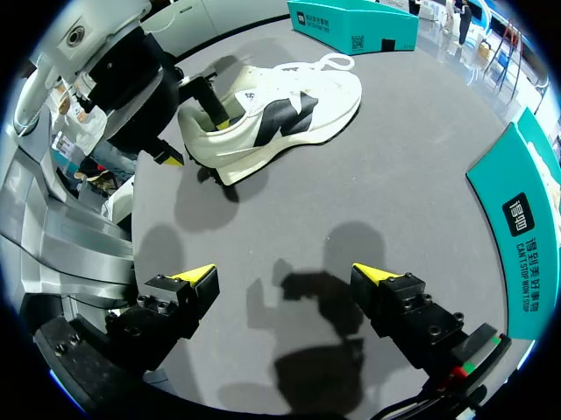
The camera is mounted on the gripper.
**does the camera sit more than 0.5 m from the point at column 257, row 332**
no

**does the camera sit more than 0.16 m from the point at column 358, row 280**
no

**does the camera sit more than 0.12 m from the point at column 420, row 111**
yes

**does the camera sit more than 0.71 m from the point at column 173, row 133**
no

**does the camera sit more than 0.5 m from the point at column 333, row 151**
no

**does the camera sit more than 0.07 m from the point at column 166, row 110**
yes

